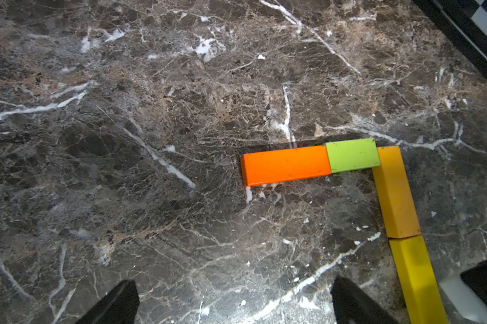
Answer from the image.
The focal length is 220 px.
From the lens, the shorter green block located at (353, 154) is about 22.7 cm away.
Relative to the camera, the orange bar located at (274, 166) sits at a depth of 20.8 cm.
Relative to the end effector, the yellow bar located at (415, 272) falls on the right.
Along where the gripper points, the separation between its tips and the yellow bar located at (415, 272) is 8.4 cm.
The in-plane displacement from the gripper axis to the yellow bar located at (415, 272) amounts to 18.3 cm right and 9.7 cm down.
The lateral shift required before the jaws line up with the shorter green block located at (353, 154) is 12.8 cm right.
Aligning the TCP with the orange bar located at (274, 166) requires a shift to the right.
